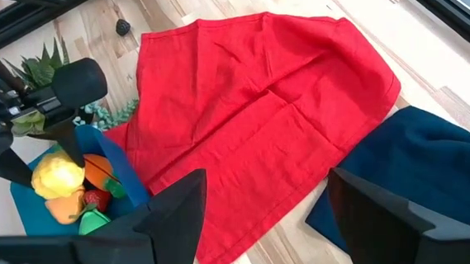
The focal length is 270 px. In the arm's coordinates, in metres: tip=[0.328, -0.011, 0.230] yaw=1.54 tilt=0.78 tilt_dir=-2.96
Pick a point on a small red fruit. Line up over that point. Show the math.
Small red fruit: at (97, 197)
Spot straight below the gripper: (293, 222)
Gap right in the picture ~ -0.250 m
Gap up in the picture ~ 0.030 m
Picture right, in the arm's axes = (cos(yaw), sin(yaw)) = (cos(1.54), sin(1.54)) = (0.031, 1.000)
Picture up, in the arm's axes = (-sin(yaw), cos(yaw)) = (-1.000, 0.031)
Move = gap right * picture right + gap up * picture up = -0.250 * (0.031, 1.000) + 0.030 * (-1.000, 0.031) = (-0.038, -0.249) m
Target = tip + move = (0.328, -0.011) + (-0.038, -0.249) = (0.290, -0.260) m
Distance to move = sqrt((-0.038)**2 + (-0.249)**2) = 0.252 m
Lined up already (within 0.02 m)? 0.252 >= 0.02, so no
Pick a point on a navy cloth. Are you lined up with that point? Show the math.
Navy cloth: at (420, 157)
Spot straight below the gripper: (293, 222)
Gap right in the picture ~ 0.148 m
Gap up in the picture ~ 0.068 m
Picture right, in the arm's axes = (cos(yaw), sin(yaw)) = (cos(1.54), sin(1.54)) = (0.031, 1.000)
Picture up, in the arm's axes = (-sin(yaw), cos(yaw)) = (-1.000, 0.031)
Move = gap right * picture right + gap up * picture up = 0.148 * (0.031, 1.000) + 0.068 * (-1.000, 0.031) = (-0.063, 0.150) m
Target = tip + move = (0.328, -0.011) + (-0.063, 0.150) = (0.265, 0.139) m
Distance to move = sqrt((-0.063)**2 + 0.150**2) = 0.163 m
Lined up (within 0.02 m)? 0.163 >= 0.02, so no
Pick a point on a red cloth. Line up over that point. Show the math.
Red cloth: at (268, 87)
Spot straight below the gripper: (293, 222)
Gap right in the picture ~ -0.024 m
Gap up in the picture ~ 0.183 m
Picture right, in the arm's axes = (cos(yaw), sin(yaw)) = (cos(1.54), sin(1.54)) = (0.031, 1.000)
Picture up, in the arm's axes = (-sin(yaw), cos(yaw)) = (-1.000, 0.031)
Move = gap right * picture right + gap up * picture up = -0.024 * (0.031, 1.000) + 0.183 * (-1.000, 0.031) = (-0.184, -0.018) m
Target = tip + move = (0.328, -0.011) + (-0.184, -0.018) = (0.144, -0.029) m
Distance to move = sqrt((-0.184)**2 + (-0.018)**2) = 0.185 m
Lined up already (within 0.02 m)? 0.185 >= 0.02, so no
